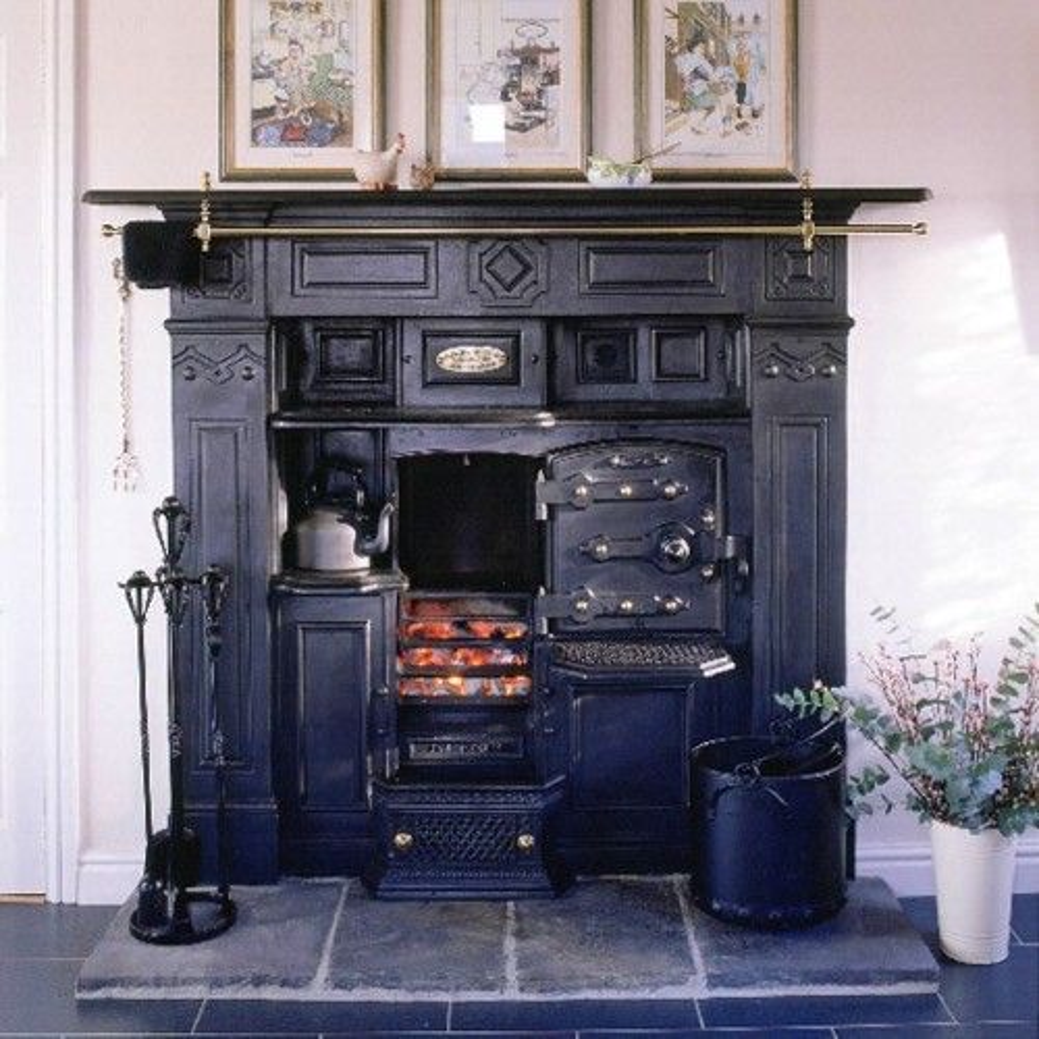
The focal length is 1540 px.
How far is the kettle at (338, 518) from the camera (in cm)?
445.7
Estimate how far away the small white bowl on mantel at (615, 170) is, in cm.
421.9
